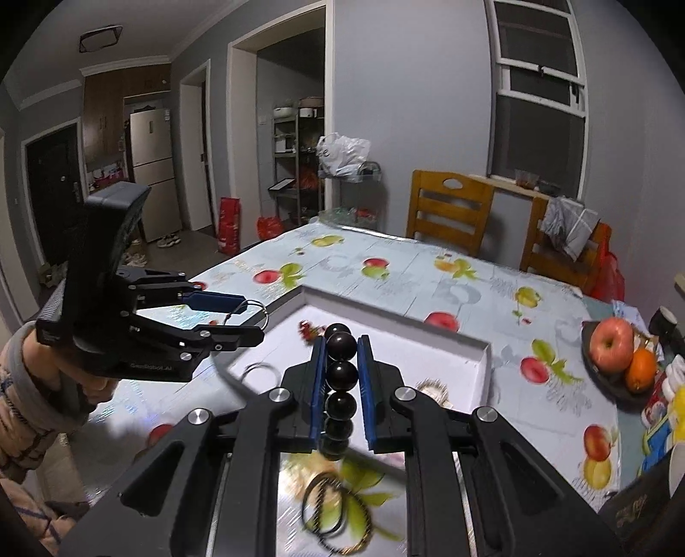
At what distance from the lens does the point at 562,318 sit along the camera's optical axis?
37.6 centimetres

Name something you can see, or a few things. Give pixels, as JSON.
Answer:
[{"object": "gold-toned ring", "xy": [338, 510]}, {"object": "black beaded bracelet", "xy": [341, 375]}]

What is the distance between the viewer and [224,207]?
7.301 feet

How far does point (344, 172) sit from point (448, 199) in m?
0.535

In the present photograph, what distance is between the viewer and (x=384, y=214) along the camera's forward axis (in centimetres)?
150.7

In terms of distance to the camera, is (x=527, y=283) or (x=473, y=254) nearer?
(x=527, y=283)

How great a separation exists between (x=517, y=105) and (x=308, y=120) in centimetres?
200.1

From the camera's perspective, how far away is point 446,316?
0.405 meters

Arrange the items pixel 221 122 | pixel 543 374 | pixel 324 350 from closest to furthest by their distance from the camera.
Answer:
pixel 324 350 < pixel 543 374 < pixel 221 122

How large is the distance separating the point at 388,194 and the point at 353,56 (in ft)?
2.953

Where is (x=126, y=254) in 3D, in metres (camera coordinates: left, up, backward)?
(2.527, 0.316, -2.362)

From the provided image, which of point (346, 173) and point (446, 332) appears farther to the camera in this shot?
point (346, 173)

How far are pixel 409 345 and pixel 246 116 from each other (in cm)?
257.0

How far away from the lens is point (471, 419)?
6.3cm

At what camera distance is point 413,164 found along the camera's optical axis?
1.272 m

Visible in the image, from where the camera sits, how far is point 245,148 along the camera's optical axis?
220.5 cm

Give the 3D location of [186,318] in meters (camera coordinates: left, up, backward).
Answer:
(0.257, -0.063, -0.388)

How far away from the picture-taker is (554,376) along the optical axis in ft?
0.880
